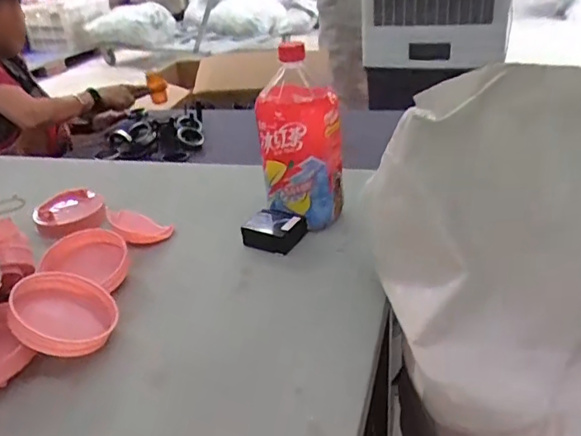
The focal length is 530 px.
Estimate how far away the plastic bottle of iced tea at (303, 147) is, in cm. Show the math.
Opposite edges: (289, 41), (310, 230)
Real size ≈ 23.2 cm
Size in pixels = √((310 - 289)² + (230 - 41)²) = 190 px
Distance = focal length · real size / size in pixels = 530 · 23.2 / 190 = 64.7 cm
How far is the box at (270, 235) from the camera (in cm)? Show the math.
Opposite edges: (242, 225), (302, 238)
Real size ≈ 7.3 cm
Size in pixels = √((302 - 242)² + (238 - 225)²) = 61 px
Distance = focal length · real size / size in pixels = 530 · 7.3 / 61 = 63.4 cm
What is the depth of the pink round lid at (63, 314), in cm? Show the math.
Opposite edges: (8, 314), (119, 314)
Real size ≈ 10.6 cm
Size in pixels = 119 - 8 = 111 px
Distance = focal length · real size / size in pixels = 530 · 10.6 / 111 = 50.6 cm
